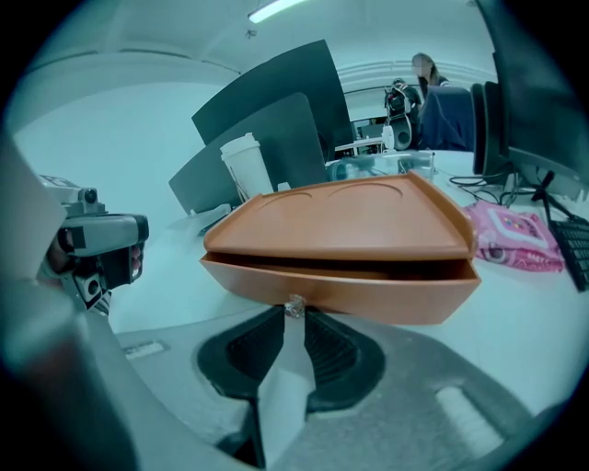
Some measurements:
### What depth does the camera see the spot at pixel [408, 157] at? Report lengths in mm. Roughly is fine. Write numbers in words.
two hundred sixteen millimetres

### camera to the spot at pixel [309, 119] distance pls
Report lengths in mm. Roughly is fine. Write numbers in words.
two hundred fifty-two millimetres

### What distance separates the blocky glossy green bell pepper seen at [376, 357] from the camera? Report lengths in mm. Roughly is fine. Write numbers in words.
not in view

